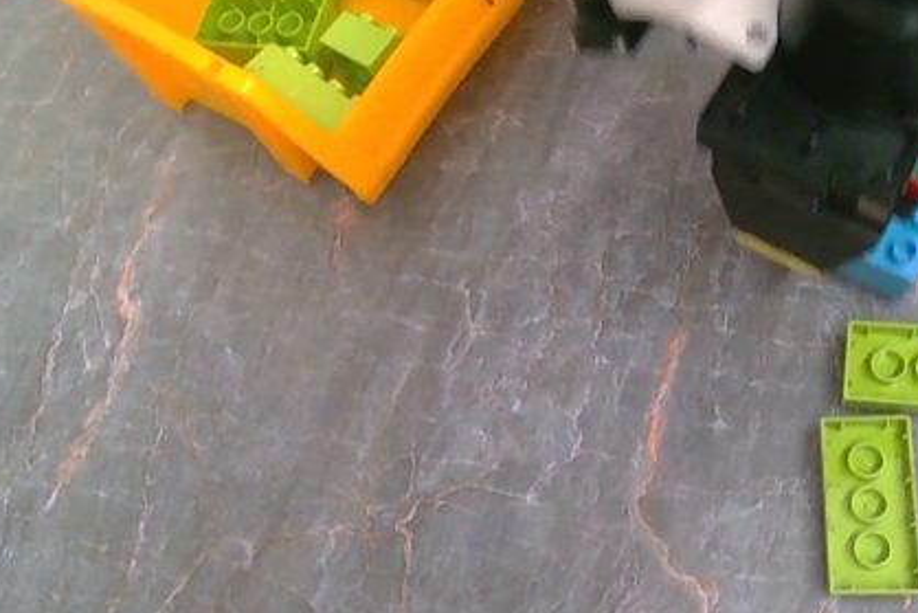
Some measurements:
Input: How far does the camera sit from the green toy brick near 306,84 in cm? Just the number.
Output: 38.1
